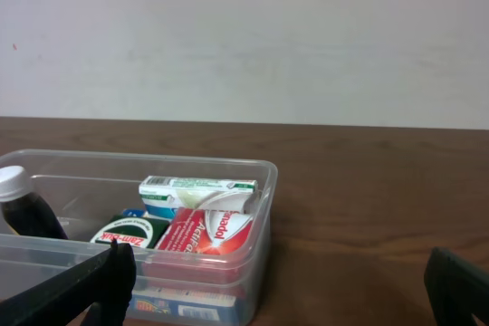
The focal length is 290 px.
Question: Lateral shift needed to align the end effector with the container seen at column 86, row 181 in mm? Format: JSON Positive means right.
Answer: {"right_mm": -227}

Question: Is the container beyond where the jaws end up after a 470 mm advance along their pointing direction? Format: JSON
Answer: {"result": false}

